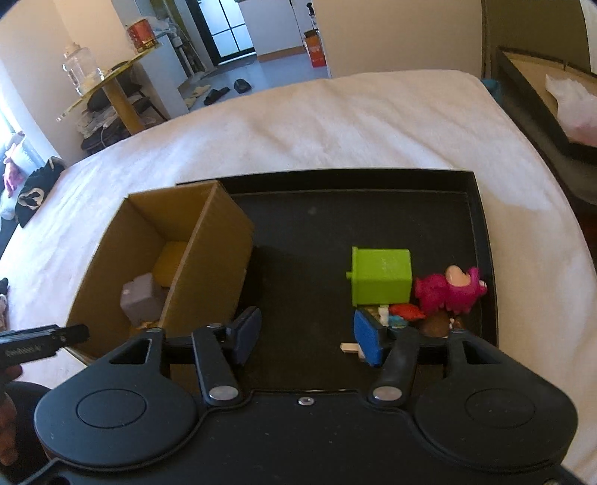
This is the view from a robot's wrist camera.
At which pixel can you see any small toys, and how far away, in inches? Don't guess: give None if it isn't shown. (404, 312), 8 inches
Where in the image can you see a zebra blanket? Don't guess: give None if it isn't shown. None
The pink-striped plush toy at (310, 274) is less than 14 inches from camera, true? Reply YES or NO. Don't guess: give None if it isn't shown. None
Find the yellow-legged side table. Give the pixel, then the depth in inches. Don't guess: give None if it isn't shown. (108, 89), 31 inches
